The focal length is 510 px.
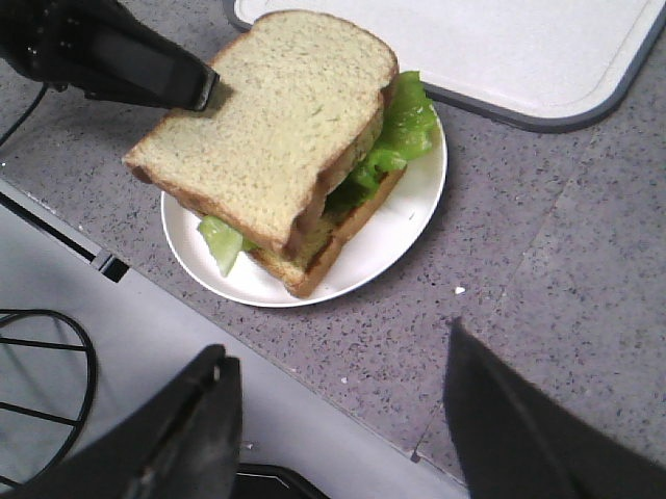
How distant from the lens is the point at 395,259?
27.2 cm

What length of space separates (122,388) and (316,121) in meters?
1.209

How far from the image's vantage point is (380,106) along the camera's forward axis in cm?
26.6

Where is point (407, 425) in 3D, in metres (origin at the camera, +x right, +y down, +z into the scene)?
(0.038, 0.093, 0.254)

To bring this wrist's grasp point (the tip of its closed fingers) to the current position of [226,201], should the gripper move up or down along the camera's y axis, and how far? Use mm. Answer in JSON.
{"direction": "up", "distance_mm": 50}

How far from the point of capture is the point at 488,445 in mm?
88

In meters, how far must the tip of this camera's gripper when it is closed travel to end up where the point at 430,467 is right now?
0.158

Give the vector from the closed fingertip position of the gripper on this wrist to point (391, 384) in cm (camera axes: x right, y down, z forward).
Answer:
(2.9, 4.4, 14.8)

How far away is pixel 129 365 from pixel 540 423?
53.85 inches

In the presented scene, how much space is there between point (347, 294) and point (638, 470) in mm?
231

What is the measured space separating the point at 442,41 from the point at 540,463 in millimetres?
339

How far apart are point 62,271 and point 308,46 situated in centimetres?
142.3

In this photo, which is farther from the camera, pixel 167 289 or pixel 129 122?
pixel 129 122

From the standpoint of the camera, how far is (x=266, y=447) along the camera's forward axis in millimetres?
1122

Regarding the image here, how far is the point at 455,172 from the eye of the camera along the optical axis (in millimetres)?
314

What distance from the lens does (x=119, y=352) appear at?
1.322 metres

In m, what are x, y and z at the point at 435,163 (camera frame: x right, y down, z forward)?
(0.062, -0.044, 0.302)

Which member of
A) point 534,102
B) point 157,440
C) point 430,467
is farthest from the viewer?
point 534,102

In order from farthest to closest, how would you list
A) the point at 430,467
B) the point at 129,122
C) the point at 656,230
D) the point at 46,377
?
1. the point at 46,377
2. the point at 129,122
3. the point at 656,230
4. the point at 430,467

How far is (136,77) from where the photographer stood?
269 millimetres

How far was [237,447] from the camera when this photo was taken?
0.112 meters

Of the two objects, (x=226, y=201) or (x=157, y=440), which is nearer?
(x=157, y=440)

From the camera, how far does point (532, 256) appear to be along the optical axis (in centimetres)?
27.9

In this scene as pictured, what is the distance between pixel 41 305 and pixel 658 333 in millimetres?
1548

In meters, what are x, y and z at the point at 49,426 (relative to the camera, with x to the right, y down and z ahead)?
(-0.687, 0.464, 1.268)

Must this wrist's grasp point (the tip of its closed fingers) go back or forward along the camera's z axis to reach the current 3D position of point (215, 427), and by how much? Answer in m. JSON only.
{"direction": "back", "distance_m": 0.020}

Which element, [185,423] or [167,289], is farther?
[167,289]
